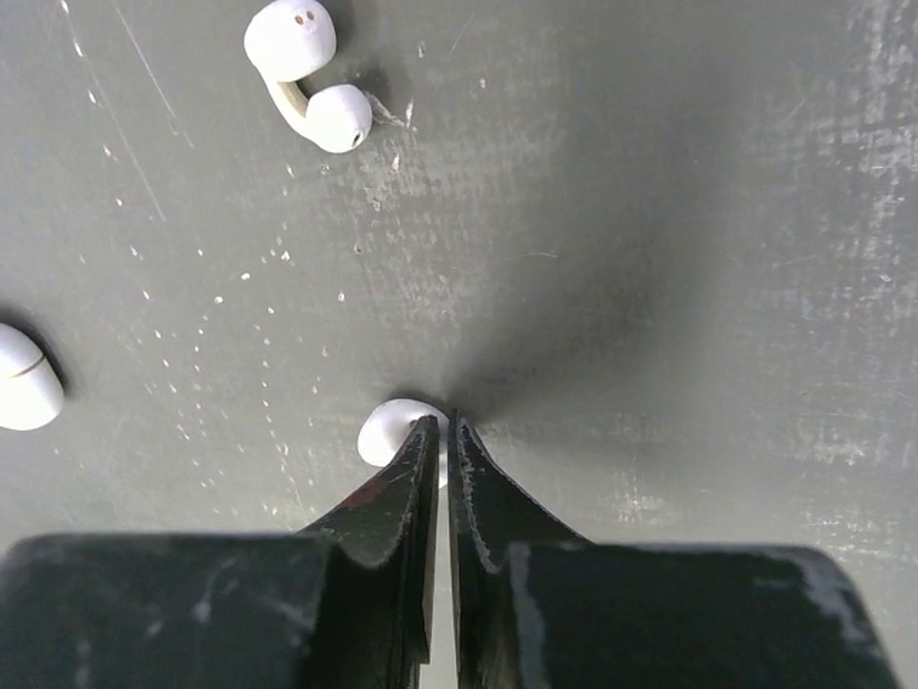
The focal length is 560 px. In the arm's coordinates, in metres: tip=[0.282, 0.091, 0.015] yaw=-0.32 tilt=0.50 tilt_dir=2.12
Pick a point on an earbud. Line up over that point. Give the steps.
Earbud: pixel (30, 386)
Spot straight below the gripper: (451, 415)
Offset right in the picture ≈ -0.168 m
Offset up in the picture ≈ -0.030 m (measured parallel to the ground, though from here the point appears above the landing spot)
Picture right, in the arm's axes = (cos(yaw), sin(yaw)) = (cos(-0.32), sin(-0.32)) = (0.949, -0.315)
Picture up, in the arm's axes = (-sin(yaw), cos(yaw)) = (0.315, 0.949)
Move = offset right × picture right + offset up × picture up = -0.168 × (0.949, -0.315) + (-0.030) × (0.315, 0.949) = (-0.169, 0.024) m
Target = tip + move = (0.282, 0.091) + (-0.169, 0.024) = (0.113, 0.115) m
Length of the move = √((-0.169)² + 0.024²) = 0.171 m
Lined up already (within 0.02 m)? 0.171 ≥ 0.02, so no
